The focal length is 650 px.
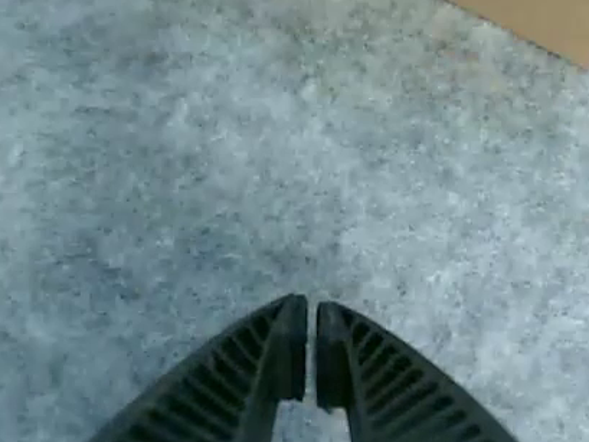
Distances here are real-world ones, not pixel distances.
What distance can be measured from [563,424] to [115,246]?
0.366 feet

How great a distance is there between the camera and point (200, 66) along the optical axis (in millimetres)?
172

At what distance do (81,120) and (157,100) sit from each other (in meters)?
0.019

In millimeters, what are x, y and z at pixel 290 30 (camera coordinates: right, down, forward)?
(-1, -51, 174)

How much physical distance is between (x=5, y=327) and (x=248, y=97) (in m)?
0.079

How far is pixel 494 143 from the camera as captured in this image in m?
0.162

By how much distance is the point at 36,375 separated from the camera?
15.4cm

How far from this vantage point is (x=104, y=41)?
0.575 ft

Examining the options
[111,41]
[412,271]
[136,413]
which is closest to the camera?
[136,413]

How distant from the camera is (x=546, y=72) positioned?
0.166 m

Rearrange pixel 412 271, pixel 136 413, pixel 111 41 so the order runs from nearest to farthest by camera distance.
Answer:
pixel 136 413, pixel 412 271, pixel 111 41

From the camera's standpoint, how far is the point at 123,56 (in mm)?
174

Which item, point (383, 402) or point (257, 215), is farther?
point (257, 215)

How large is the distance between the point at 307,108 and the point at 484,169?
0.048 metres

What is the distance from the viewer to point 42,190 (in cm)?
16.5

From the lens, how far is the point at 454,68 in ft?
0.553

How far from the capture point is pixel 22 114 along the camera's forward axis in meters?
0.171

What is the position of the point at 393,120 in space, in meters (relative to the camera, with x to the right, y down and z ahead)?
(0.026, -0.026, 0.166)

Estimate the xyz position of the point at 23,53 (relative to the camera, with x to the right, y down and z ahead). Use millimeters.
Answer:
(-70, -44, 175)

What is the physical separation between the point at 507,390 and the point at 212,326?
0.228 feet

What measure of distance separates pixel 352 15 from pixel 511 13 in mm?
43

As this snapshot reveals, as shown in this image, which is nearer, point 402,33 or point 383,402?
point 383,402
